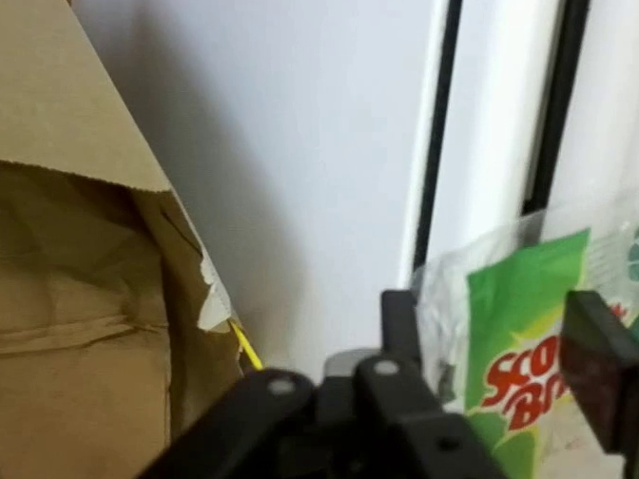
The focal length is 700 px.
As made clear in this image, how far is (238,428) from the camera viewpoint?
0.11 metres

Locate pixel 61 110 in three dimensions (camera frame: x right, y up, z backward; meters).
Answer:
(-0.082, 0.041, -0.231)

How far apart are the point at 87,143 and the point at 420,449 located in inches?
6.56

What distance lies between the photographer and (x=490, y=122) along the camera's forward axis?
201 millimetres

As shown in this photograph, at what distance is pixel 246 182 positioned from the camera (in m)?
0.37

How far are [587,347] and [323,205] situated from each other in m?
0.16

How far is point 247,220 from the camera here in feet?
1.22

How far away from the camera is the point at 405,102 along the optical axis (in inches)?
9.12

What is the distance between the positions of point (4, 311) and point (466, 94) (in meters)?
0.22

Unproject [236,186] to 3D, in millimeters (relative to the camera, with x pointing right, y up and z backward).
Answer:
(-45, 29, -385)

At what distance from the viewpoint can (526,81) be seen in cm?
19.5

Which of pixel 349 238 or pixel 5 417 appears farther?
pixel 5 417

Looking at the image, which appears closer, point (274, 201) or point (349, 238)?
point (349, 238)

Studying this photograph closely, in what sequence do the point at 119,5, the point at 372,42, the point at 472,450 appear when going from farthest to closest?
the point at 119,5 > the point at 372,42 > the point at 472,450

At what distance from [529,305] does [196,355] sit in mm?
240

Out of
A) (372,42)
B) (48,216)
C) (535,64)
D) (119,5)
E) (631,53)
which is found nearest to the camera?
(631,53)

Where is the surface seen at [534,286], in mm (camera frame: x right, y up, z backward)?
(51, -11, -163)

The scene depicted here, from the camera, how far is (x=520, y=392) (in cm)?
16.9

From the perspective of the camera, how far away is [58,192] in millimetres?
327

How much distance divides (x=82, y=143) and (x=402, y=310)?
125 millimetres

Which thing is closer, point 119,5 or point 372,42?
point 372,42

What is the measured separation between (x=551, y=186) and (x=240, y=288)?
231 mm

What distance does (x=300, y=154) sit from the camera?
0.31 m
